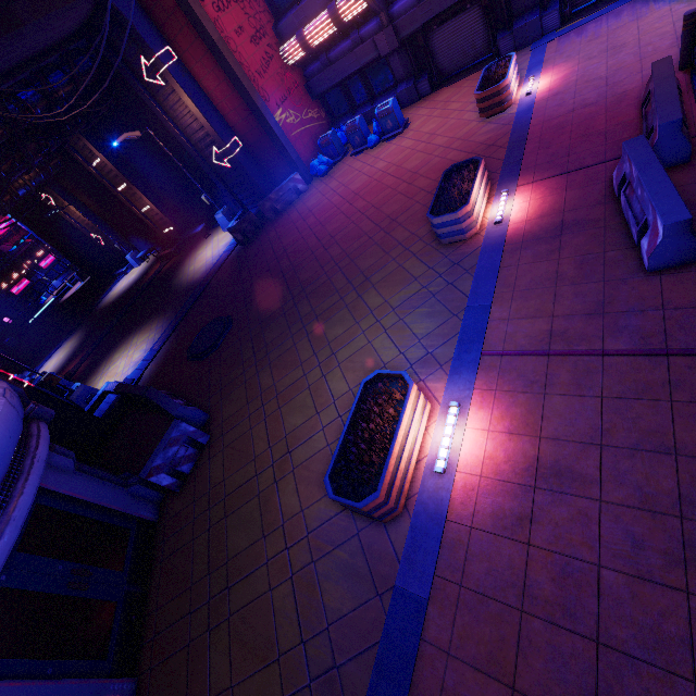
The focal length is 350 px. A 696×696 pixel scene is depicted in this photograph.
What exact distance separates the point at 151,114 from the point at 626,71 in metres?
19.4

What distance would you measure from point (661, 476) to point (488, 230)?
589cm

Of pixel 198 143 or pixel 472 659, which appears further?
pixel 198 143

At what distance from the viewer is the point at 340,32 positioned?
50.3 ft

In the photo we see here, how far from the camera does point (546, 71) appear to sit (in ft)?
36.9

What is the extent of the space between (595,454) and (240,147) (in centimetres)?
1861

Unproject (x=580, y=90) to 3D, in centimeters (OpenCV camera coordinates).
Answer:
(638, -707, 956)

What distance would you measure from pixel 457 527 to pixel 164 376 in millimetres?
11567

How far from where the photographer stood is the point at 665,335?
484 cm

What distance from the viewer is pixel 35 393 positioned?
35.6 ft

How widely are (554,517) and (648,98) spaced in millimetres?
8542

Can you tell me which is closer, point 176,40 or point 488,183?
point 488,183

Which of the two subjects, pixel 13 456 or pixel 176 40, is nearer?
pixel 13 456

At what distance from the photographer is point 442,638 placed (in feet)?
13.6

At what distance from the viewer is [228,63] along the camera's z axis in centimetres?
1385

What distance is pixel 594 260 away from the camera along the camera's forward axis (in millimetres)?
6145

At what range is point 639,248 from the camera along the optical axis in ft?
19.1

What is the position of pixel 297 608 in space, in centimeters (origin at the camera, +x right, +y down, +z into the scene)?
(-77, 394, 527)

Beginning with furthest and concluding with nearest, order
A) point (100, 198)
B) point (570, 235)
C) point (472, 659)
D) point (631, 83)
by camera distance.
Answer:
point (100, 198) > point (631, 83) > point (570, 235) > point (472, 659)

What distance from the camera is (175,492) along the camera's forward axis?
846 centimetres

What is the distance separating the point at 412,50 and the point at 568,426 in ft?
56.7

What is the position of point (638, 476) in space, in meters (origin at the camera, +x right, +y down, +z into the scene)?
(3.42, 1.51, 4.09)

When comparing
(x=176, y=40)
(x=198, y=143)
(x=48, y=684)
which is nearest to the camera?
(x=48, y=684)
